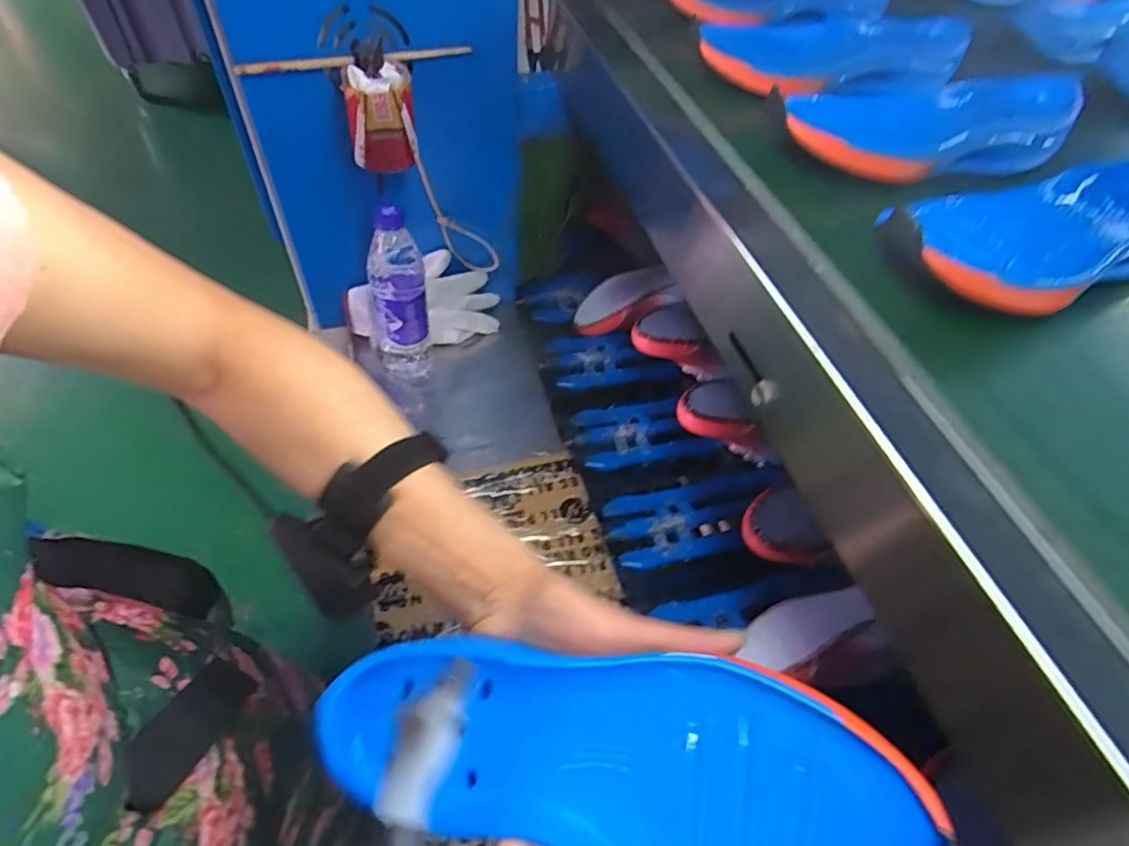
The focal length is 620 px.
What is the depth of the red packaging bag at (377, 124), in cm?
63.2
